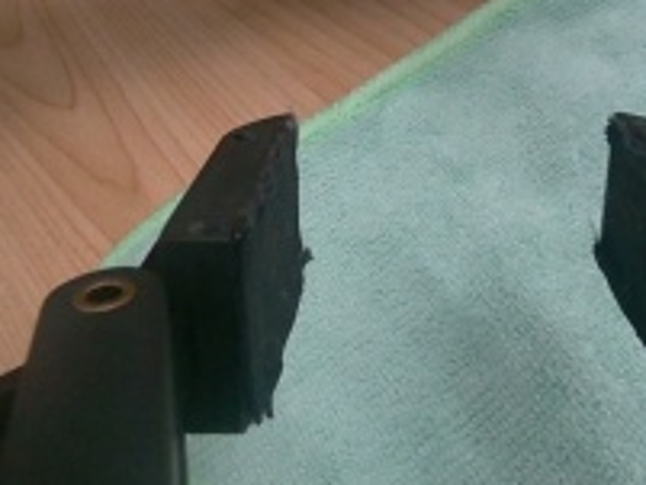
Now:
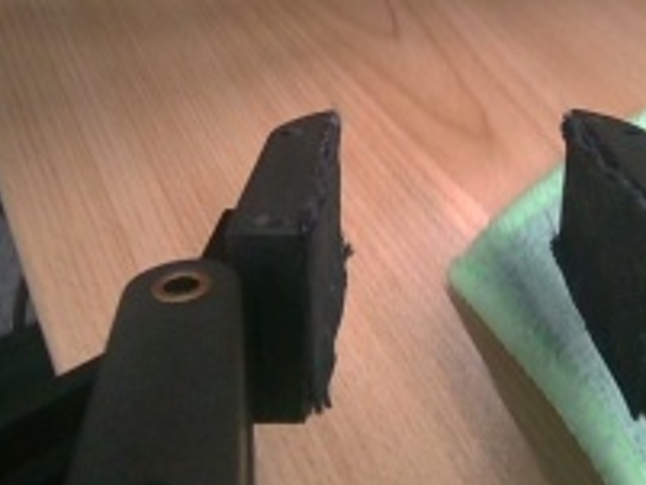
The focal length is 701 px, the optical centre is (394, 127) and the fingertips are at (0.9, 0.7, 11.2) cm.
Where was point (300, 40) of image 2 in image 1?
out of view
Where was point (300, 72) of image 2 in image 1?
out of view
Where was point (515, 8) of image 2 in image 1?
[181, 73]
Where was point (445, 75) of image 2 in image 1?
[108, 138]
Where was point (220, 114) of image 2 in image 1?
out of view
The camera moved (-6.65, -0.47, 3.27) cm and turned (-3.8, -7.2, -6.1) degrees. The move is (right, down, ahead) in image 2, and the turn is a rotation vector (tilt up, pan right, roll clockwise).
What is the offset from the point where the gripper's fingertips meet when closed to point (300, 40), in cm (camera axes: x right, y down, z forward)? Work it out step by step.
Same point in image 1: out of view, so can't triangulate
Depth ≈ 18.2 cm
Right of the camera = (x - centre x) * depth / focal length = (300 - 394) * 18.2 / 701 = -2.4 cm
Down from the camera = (y - centre y) * depth / focal length = (40 - 127) * 18.2 / 701 = -2.3 cm
From the fingertips = (right, down, depth) - fingertips = (-2.4, -2.3, 18.2) - (0.9, 0.7, 11.2) = (-3.3, -3.0, 7.0) cm
Is that point where the fingertips would close? no
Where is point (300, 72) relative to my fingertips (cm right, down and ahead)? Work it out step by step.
Same point in image 1: out of view, so can't triangulate
Depth ≈ 17.5 cm
Right of the camera = (x - centre x) * depth / focal length = (300 - 394) * 17.5 / 701 = -2.3 cm
Down from the camera = (y - centre y) * depth / focal length = (72 - 127) * 17.5 / 701 = -1.4 cm
From the fingertips = (right, down, depth) - fingertips = (-2.3, -1.4, 17.5) - (0.9, 0.7, 11.2) = (-3.2, -2.1, 6.3) cm
Is that point where the fingertips would close? no
